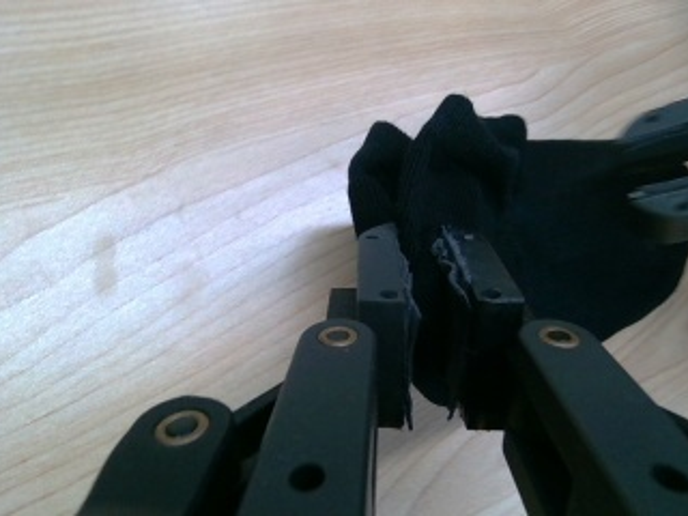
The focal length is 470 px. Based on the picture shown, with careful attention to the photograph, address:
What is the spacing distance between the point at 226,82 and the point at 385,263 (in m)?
0.10

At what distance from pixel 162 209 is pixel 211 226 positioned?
0.050ft

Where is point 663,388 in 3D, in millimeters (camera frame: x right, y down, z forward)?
(129, 52, 179)

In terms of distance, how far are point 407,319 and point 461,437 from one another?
0.09m

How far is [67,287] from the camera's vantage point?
0.13 metres

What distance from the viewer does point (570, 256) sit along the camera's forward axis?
0.16 meters

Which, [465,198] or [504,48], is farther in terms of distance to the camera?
[504,48]

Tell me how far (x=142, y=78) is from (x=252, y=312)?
84 millimetres

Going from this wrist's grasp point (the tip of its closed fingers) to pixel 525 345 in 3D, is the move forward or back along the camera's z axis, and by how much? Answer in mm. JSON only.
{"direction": "back", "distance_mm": 39}

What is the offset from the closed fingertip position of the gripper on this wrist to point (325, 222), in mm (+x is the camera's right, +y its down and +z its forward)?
(-17, -7, 51)

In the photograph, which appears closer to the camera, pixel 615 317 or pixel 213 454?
pixel 213 454

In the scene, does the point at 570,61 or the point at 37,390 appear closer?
the point at 37,390

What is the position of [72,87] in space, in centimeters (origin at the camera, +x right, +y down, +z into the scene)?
(-8.3, -5.2, 14.7)

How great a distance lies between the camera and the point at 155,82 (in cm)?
15.5

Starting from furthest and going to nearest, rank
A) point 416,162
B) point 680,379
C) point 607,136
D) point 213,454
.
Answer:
point 607,136 → point 680,379 → point 416,162 → point 213,454

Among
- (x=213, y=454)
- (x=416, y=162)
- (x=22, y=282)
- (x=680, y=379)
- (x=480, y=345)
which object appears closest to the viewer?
(x=213, y=454)

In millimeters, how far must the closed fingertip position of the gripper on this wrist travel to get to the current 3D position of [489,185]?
37

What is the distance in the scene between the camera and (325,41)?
17.6 cm

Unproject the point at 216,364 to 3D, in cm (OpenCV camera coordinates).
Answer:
(-3.7, 3.1, 13.8)

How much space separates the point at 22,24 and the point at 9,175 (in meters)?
0.05

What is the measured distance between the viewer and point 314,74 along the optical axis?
0.17 meters

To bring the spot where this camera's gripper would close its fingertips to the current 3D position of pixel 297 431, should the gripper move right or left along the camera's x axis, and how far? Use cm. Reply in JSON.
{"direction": "left", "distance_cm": 1.7}

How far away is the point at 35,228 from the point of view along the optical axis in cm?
13.5

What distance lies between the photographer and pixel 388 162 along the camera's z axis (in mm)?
117

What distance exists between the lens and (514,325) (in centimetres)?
7.5

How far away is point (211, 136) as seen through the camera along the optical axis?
155 millimetres

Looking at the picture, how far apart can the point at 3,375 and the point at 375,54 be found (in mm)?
158
